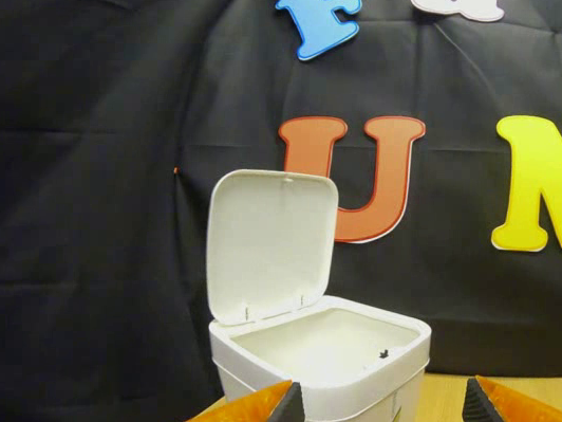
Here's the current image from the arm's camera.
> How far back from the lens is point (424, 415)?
Estimated at 47 cm.
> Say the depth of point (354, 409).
Roughly 23 cm.
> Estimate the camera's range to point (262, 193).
38 cm or so.
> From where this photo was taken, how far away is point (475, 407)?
Maybe 10 cm.
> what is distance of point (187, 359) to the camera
That's 80 cm.
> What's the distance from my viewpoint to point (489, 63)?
Depth: 56 cm.
